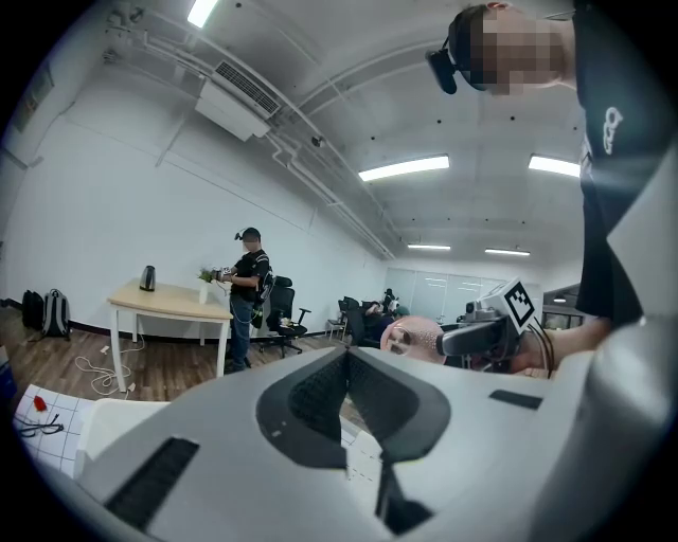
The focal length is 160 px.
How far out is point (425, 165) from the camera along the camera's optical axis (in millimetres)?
1624

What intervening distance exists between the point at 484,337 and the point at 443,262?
5724mm

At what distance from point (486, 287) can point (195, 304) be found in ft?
20.905

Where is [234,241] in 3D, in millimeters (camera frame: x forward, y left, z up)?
(2020, 1531, 398)

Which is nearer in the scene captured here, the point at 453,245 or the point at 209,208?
the point at 209,208

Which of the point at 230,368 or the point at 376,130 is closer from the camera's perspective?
the point at 230,368

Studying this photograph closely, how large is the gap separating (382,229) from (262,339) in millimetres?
4641

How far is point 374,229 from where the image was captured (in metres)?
4.896

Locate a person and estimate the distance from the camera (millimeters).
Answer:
(250, 286), 1482 millimeters

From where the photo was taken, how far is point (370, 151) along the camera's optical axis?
2530 mm

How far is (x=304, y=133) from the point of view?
205.3 cm

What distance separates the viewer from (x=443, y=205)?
353.9 centimetres

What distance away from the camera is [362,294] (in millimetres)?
5160

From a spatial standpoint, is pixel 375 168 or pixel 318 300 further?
pixel 318 300

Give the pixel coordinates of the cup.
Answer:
[411,340]

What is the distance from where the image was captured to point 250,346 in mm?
2144

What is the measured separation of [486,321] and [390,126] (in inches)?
114.38

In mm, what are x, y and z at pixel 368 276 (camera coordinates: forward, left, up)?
(5338, -888, -243)

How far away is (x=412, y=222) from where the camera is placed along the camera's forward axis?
15.840 ft
